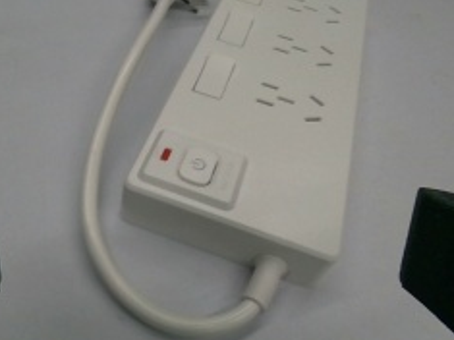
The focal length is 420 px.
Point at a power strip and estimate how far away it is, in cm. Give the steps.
Pixel: (255, 128)
Edges: (176, 83), (350, 140)
Apparent size = sqrt((350 - 176)**2 + (140 - 83)**2) = 183 px
True size ~ 8.4 cm
Distance = focal length * true size / apparent size = 420 * 8.4 / 183 = 19.3 cm
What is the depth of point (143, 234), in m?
0.177
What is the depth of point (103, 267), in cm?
15.7
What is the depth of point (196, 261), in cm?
17.3
